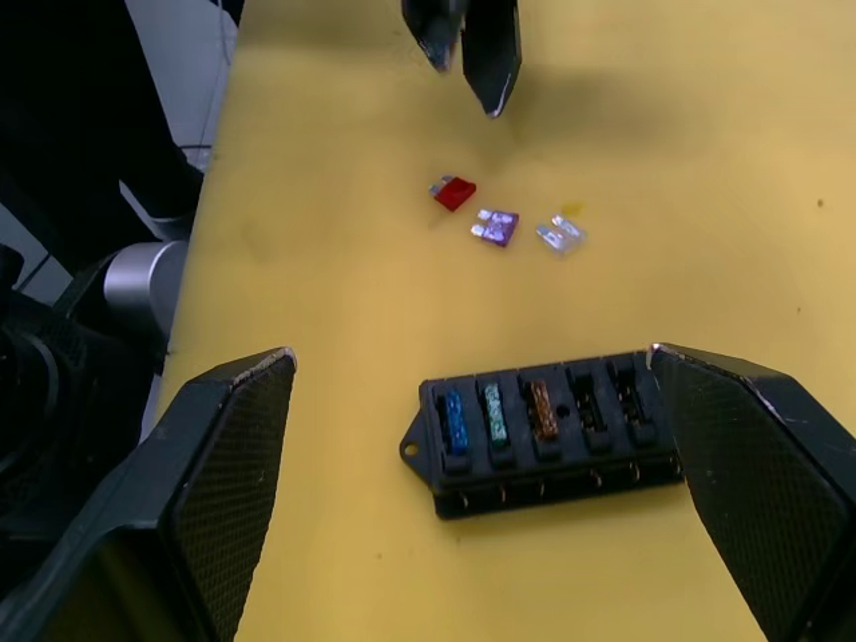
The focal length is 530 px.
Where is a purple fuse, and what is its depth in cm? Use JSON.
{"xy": [498, 226], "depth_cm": 24.4}
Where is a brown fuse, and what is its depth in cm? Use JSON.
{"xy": [545, 427], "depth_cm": 17.0}
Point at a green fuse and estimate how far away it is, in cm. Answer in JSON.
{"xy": [491, 391], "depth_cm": 17.5}
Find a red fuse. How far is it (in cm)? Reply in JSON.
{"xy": [452, 190], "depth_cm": 25.5}
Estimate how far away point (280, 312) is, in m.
0.227
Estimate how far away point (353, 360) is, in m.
0.216
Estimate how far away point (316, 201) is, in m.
0.255
